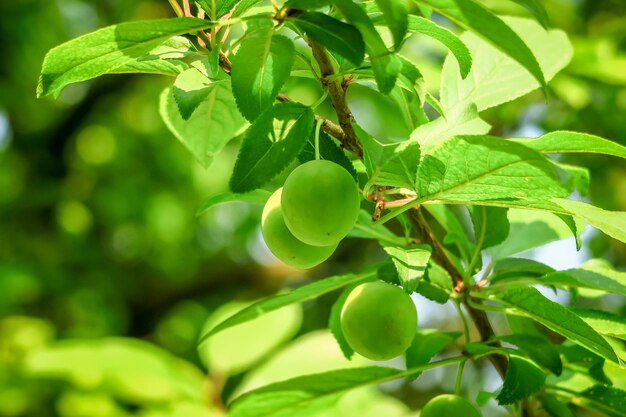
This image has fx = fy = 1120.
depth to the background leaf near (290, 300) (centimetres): 42
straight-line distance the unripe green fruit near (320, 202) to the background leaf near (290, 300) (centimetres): 9
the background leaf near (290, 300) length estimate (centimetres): 7
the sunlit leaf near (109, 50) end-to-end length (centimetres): 5
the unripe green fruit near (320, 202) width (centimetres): 3
